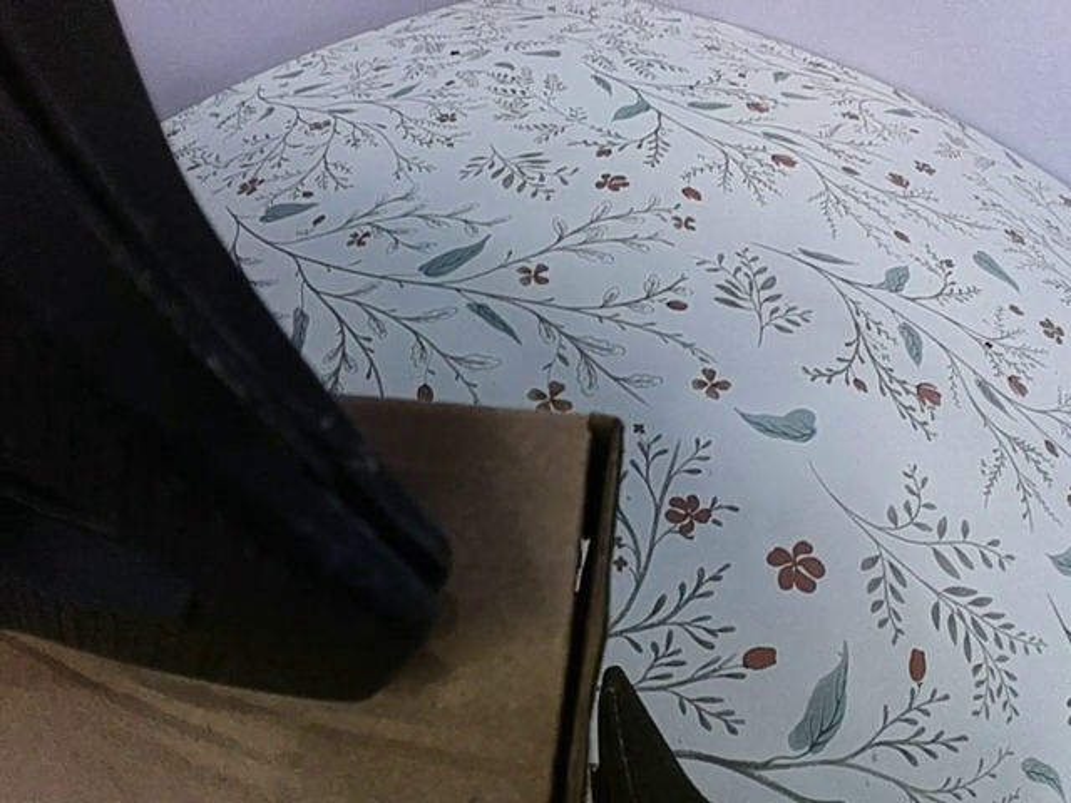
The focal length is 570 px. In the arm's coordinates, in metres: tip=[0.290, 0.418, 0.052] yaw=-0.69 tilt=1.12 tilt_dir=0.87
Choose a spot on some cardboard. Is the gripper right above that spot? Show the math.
Cardboard: at (481, 723)
Going straight down, the gripper lands at: (544, 691)
Gap right in the picture ≈ -0.007 m
Gap up in the picture ≈ -0.012 m
Picture right, in the arm's axes = (cos(yaw), sin(yaw)) = (cos(-0.69), sin(-0.69)) = (0.771, -0.637)
Picture up, in the arm's axes = (-sin(yaw), cos(yaw)) = (0.637, 0.771)
Move = gap right × picture right + gap up × picture up = -0.007 × (0.771, -0.637) + (-0.012) × (0.637, 0.771) = (-0.013, -0.005) m
Target = tip + move = (0.290, 0.418) + (-0.013, -0.005) = (0.277, 0.413) m
Length of the move = √((-0.013)² + (-0.005)²) = 0.014 m
Lined up (within 0.02 m)? 0.014 < 0.02, so yes
